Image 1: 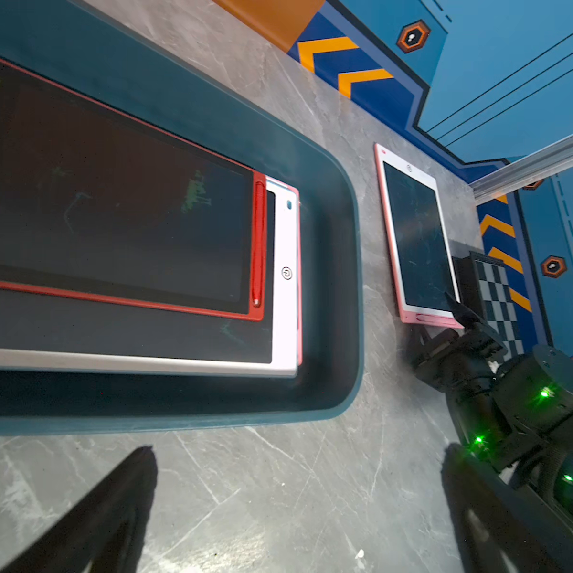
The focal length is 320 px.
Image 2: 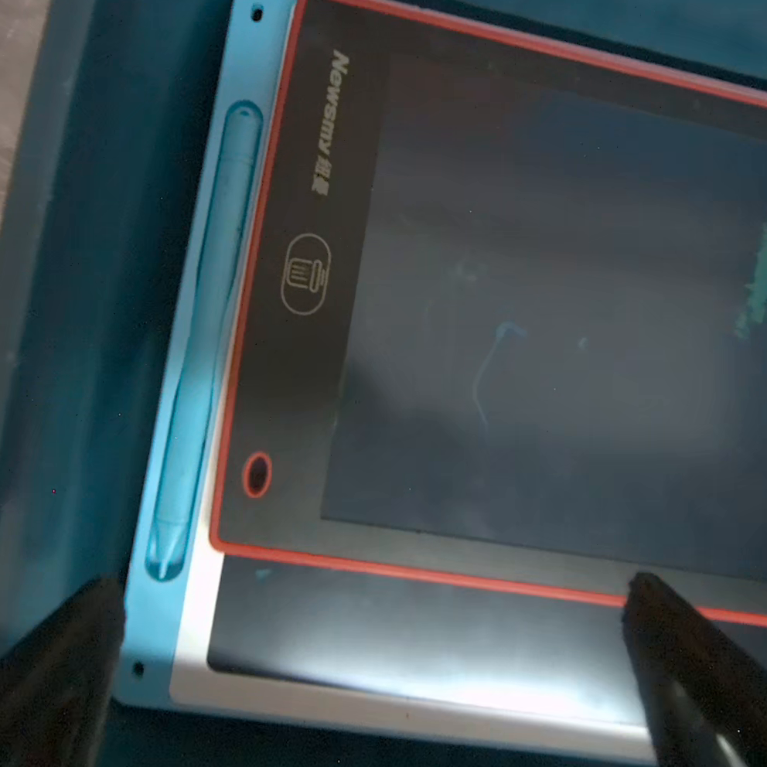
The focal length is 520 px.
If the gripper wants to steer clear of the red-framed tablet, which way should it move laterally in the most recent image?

Left.

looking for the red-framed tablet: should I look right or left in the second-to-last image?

Left.

